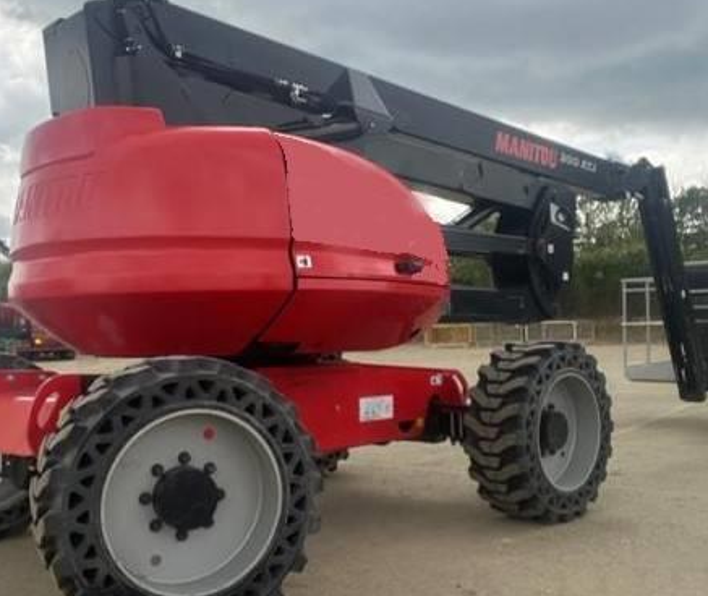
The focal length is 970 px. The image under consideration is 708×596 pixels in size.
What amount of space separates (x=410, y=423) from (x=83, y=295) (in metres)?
2.26

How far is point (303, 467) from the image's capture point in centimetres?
407

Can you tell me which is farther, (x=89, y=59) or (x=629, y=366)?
(x=629, y=366)

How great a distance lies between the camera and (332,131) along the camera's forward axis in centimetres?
562

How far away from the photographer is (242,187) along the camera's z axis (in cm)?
443

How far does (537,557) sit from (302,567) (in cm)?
154

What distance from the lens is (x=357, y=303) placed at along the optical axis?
16.1 feet

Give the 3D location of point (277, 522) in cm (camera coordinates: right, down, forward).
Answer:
(-31, 92, 397)

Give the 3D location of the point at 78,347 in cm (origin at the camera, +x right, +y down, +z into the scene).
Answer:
(-138, 25, 490)

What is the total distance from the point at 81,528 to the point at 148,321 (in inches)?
44.9

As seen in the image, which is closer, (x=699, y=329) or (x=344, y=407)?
(x=344, y=407)

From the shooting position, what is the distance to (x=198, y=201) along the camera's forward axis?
4.35 meters

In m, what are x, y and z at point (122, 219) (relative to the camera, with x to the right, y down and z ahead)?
(-1.02, -0.34, 4.29)

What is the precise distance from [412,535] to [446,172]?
2.34m

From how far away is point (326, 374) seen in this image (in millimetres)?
5277

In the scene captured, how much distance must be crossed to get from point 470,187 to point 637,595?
3.11 metres

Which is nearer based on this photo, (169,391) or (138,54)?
(169,391)

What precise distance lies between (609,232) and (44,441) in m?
39.3

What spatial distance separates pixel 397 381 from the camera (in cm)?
570

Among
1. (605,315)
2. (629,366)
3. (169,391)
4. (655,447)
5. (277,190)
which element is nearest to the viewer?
(169,391)

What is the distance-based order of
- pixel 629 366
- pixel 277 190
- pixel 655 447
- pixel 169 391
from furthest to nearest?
1. pixel 629 366
2. pixel 655 447
3. pixel 277 190
4. pixel 169 391

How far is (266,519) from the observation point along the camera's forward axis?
4024 millimetres

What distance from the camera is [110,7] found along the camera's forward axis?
479cm
